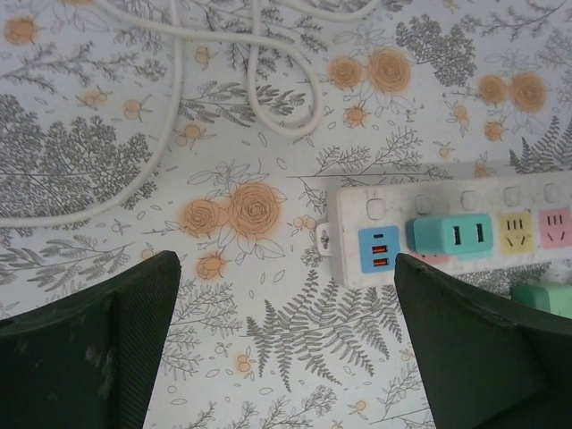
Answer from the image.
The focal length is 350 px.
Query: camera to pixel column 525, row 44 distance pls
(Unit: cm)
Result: 33.9 cm
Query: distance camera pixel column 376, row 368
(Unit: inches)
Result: 11.8 in
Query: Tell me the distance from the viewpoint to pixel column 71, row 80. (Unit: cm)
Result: 25.9 cm
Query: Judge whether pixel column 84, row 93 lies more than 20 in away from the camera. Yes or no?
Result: no
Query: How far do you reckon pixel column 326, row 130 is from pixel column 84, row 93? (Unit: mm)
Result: 191 mm
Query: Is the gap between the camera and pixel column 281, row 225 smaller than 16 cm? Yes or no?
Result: no
